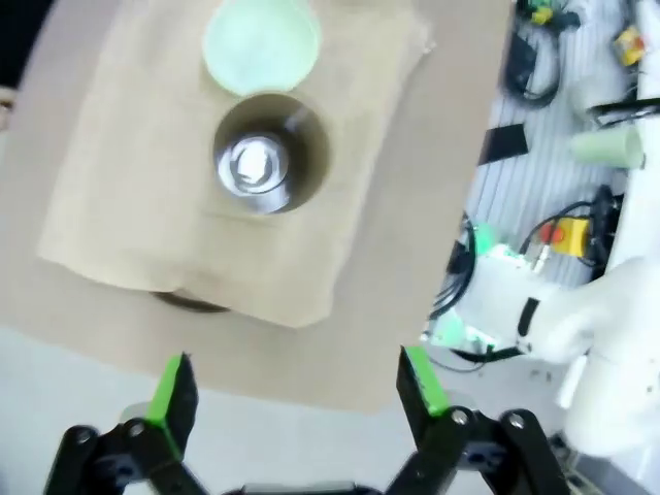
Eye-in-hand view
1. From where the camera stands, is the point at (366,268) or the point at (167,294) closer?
point at (167,294)
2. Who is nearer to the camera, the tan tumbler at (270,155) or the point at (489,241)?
tan tumbler at (270,155)
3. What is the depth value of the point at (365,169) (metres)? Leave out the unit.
0.42
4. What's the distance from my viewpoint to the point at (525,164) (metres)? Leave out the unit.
0.64
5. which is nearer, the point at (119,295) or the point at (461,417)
point at (461,417)
